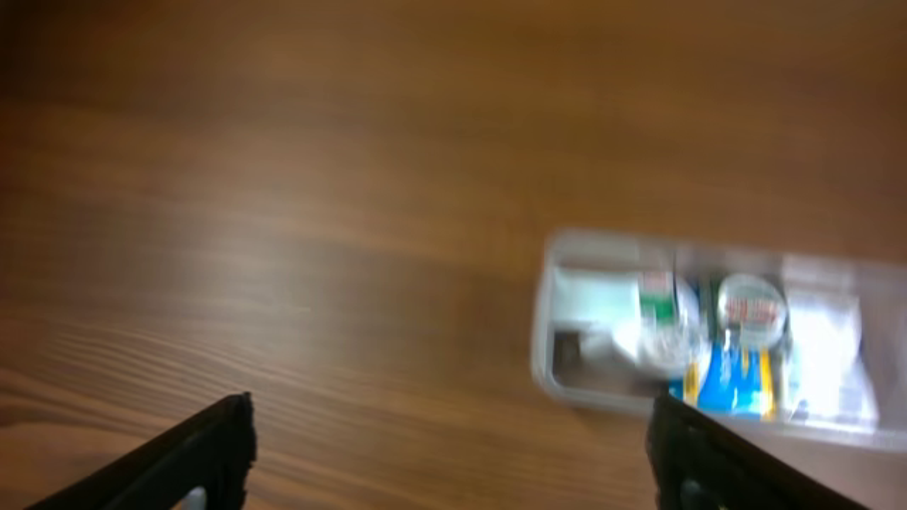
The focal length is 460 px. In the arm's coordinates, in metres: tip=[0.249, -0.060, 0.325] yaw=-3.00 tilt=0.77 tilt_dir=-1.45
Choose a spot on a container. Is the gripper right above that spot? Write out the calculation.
Container: pixel (842, 405)
Going straight down, the gripper lands at: (447, 409)
Gap right in the image ≈ 0.331 m
Gap up in the image ≈ 0.004 m
Image right, in the arm's axes = (cos(yaw), sin(yaw)) = (cos(-3.00), sin(-3.00)) = (-0.990, -0.141)
Image up, in the arm's axes = (-sin(yaw), cos(yaw)) = (0.141, -0.990)
Move = gap right · image right + gap up · image up = 0.331 · (-0.990, -0.141) + 0.004 · (0.141, -0.990) = (-0.327, -0.051) m
New position = tip + move = (0.249, -0.060) + (-0.327, -0.051) = (-0.078, -0.111) m
Distance to move = √((-0.327)² + (-0.051)²) = 0.331 m
Lined up (within 0.02 m)? 0.331 ≥ 0.02, so no
